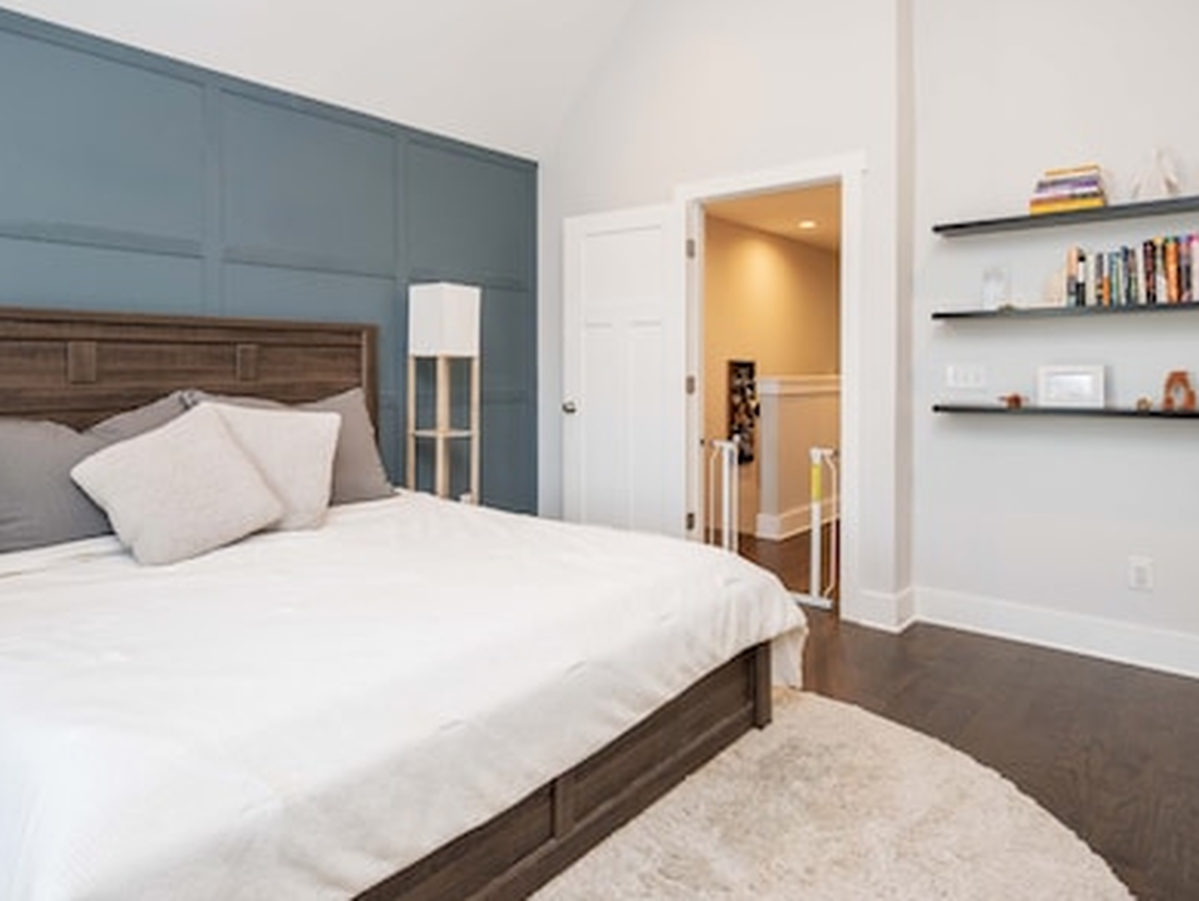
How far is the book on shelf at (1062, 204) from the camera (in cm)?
324.2
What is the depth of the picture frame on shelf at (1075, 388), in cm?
333.4
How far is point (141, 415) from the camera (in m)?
2.916
